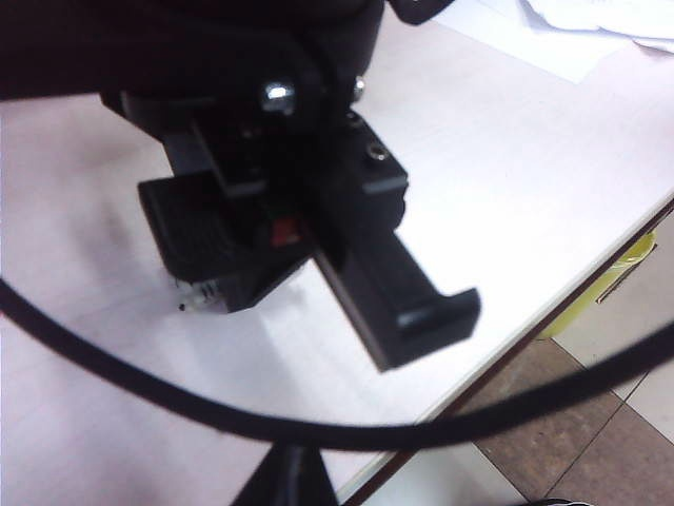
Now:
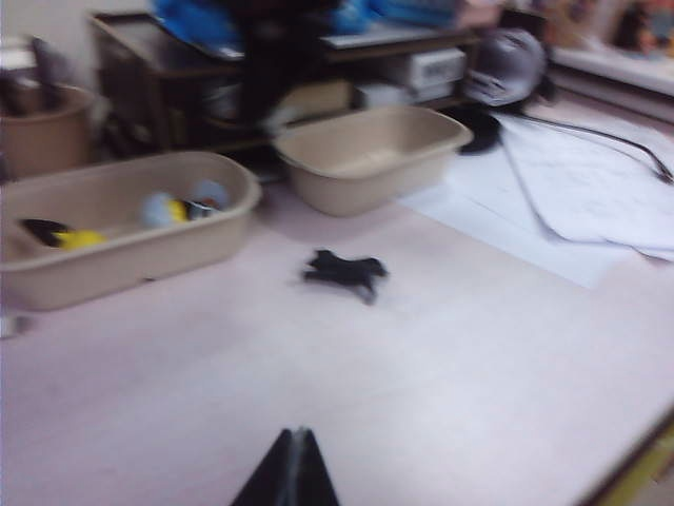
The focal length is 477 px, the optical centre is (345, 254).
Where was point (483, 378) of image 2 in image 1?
[449, 184]
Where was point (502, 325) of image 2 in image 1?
[474, 125]
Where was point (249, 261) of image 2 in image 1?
hidden
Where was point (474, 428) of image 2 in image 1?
[436, 237]
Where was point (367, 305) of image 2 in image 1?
hidden
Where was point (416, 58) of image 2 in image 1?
out of view
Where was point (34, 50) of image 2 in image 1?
out of view
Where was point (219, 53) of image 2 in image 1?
out of view
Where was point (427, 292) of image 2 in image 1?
[386, 90]
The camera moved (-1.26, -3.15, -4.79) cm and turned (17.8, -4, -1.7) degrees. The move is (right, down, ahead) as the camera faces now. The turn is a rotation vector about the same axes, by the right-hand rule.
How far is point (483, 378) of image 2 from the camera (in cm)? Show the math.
Match in image 1: (449, 184)
Lens distortion: small
With the camera's turn undone = (449, 184) rotated by (-17.8, 4, 1.7) degrees = (485, 337)
Disparity in y = 337 - 378 = -41 px
Pixels from centre = 337 - 254 = 83 px
Depth = (focal length * move down - pixels from centre * move ahead) / disparity = (477 * (-3.15) - 83 * (-4.79)) / (-41) = (-1502.55 - (-397.57)) / (-41) = -1104.98 / (-41) = 27.0 cm
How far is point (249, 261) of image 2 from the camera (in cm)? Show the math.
Match in image 1: hidden, so can't triangulate
Estimated depth: about 35.7 cm
